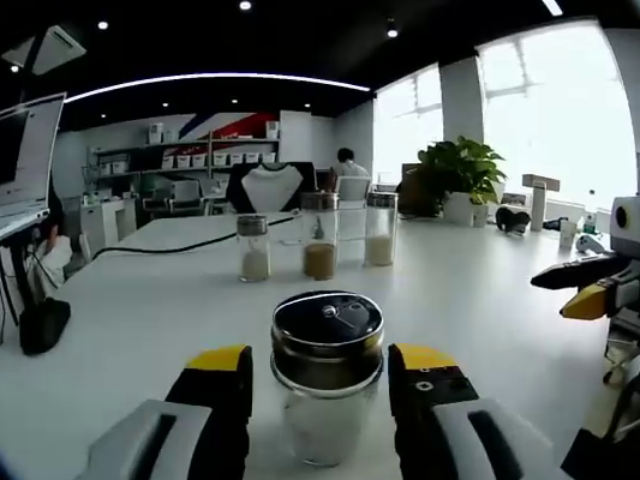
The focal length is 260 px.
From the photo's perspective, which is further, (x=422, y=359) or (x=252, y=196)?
(x=252, y=196)

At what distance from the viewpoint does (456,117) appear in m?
2.39

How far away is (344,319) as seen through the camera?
0.09 meters

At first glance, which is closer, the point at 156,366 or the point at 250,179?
the point at 156,366

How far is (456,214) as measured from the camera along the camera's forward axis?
34.86 inches

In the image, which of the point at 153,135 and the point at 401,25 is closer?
the point at 401,25

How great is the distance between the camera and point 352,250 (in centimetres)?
52.4

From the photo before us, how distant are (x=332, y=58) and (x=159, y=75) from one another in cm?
283.4

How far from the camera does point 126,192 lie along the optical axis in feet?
13.01

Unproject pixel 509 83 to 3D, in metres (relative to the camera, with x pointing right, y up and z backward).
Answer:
(1.948, 1.605, -1.655)

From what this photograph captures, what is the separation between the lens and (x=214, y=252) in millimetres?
483

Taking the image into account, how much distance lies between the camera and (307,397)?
3.06 inches

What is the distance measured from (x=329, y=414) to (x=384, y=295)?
24.1 centimetres

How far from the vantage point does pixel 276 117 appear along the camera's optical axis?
4.87 m

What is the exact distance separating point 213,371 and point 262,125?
5.42 meters

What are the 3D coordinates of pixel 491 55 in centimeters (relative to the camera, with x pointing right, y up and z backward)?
(189.7, 203.5, -172.7)

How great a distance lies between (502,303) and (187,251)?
563 millimetres

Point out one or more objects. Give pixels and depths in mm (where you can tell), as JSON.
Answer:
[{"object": "open laptop", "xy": [9, 172]}, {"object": "big white table", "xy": [495, 298], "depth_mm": 278}, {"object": "potted plant", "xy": [461, 178], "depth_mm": 831}]
